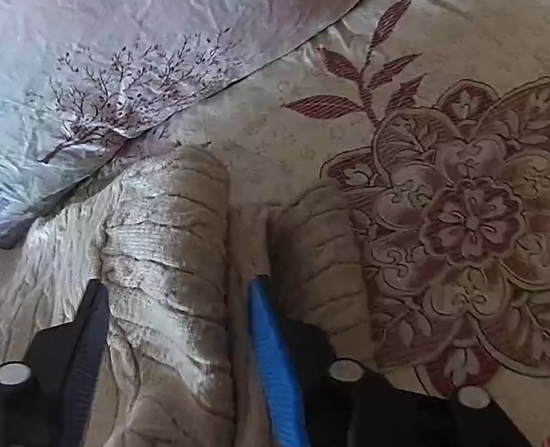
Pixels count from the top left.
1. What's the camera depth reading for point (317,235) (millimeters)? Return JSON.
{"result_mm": 160}
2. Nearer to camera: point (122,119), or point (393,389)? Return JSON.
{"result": "point (393,389)"}
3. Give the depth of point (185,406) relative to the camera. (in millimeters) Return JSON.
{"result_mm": 116}
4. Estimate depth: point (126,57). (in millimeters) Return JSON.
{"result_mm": 189}
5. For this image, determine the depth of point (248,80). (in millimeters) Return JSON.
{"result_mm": 238}
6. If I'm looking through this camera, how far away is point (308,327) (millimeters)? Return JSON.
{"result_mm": 102}
